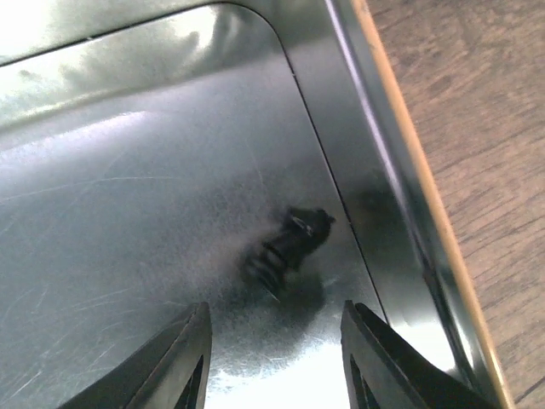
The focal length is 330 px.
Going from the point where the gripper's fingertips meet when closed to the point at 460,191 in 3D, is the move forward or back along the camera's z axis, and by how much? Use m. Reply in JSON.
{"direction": "forward", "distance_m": 0.026}

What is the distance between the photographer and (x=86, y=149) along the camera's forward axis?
0.104 metres

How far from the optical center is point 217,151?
0.109 m

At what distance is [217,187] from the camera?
10.9 centimetres

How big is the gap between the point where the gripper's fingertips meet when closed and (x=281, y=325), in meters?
0.017

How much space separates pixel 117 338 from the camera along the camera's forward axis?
0.104 meters

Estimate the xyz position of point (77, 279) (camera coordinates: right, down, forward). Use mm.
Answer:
(-61, 24, 103)

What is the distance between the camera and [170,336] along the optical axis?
7.1cm

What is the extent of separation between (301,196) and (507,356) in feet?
0.322

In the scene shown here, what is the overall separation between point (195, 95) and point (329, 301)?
0.268 feet

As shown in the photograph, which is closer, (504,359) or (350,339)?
(350,339)

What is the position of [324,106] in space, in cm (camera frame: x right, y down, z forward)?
(1.6, -2.9, 10.0)

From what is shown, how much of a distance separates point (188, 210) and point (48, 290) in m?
0.050

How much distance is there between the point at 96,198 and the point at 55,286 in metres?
0.030

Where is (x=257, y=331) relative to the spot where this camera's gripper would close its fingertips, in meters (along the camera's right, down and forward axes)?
(-0.006, 0.008, 0.015)

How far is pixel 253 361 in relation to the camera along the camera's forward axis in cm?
11.0

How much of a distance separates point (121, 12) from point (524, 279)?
170mm

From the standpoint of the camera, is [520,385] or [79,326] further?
[520,385]

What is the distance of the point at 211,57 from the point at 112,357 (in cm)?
10.2

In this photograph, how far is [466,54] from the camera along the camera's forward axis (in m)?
0.123

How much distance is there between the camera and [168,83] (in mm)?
108

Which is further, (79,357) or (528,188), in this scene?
(528,188)

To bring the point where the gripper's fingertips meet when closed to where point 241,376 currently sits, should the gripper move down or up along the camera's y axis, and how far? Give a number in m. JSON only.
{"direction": "down", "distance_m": 0.022}

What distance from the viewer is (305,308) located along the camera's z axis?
11.2 cm

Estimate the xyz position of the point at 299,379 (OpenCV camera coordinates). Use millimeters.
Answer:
(10, 59, 111)
